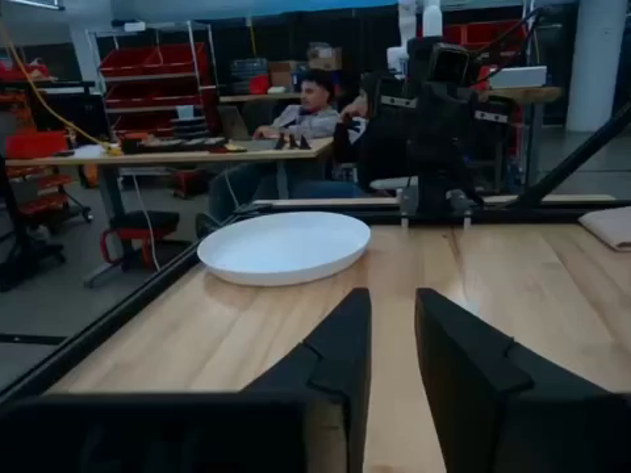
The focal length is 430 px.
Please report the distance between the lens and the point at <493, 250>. 611 millimetres.
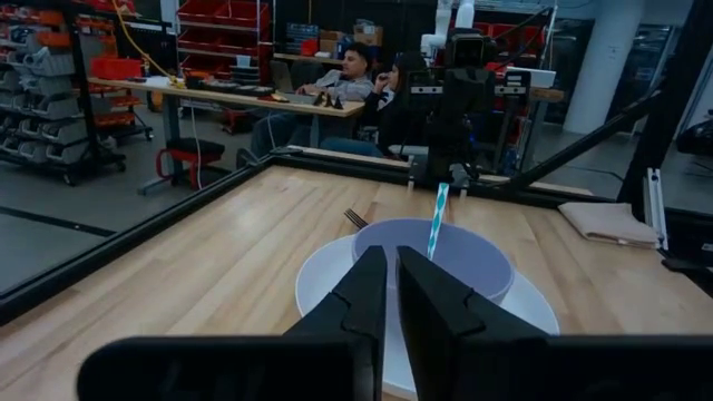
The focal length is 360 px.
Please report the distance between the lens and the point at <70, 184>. 2724 millimetres.
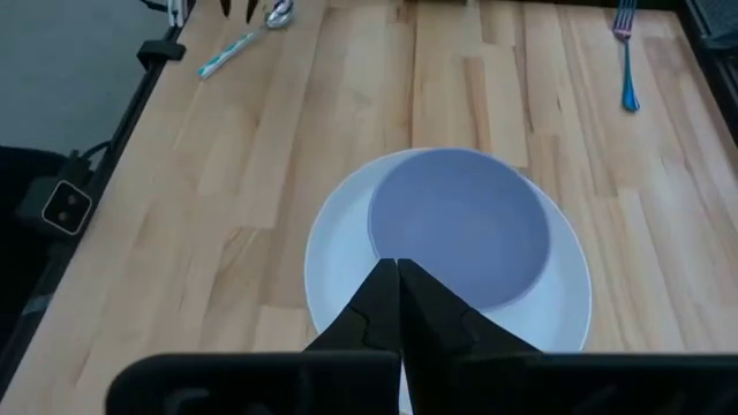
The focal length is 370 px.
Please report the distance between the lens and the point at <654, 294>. 360 millimetres.
